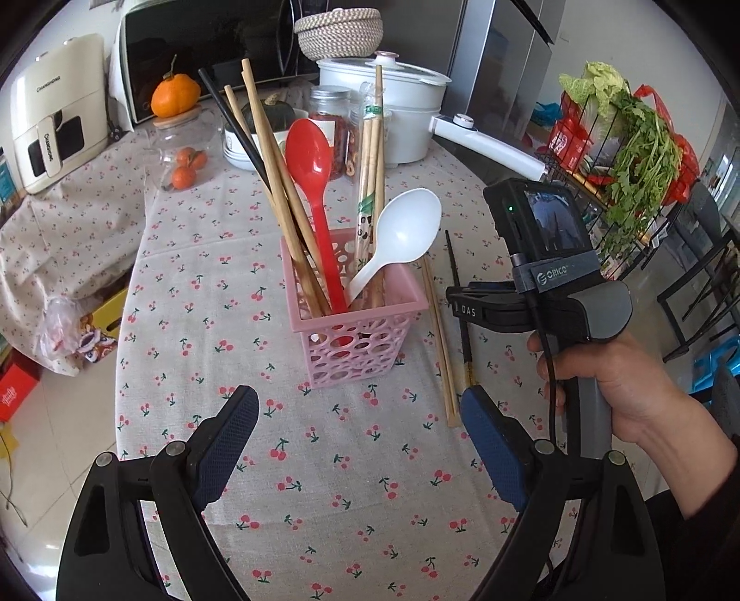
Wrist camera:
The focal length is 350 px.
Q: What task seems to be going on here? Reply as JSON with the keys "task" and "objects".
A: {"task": "sorting chopsticks and spoons into a holder", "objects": ["chopsticks", "spoons", "pink holder"]}
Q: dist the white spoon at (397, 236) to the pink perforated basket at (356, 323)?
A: 0.059m
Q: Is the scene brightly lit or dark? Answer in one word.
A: Bright
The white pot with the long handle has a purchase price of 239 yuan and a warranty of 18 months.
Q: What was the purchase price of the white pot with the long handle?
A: 239 yuan
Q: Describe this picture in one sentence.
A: A pink openwork holder with chopsticks and two spoons stands on a patterned tablecloth, with gripper jaws in front and a hand holding another gripper device at the right.
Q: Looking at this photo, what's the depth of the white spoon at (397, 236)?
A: 0.169m
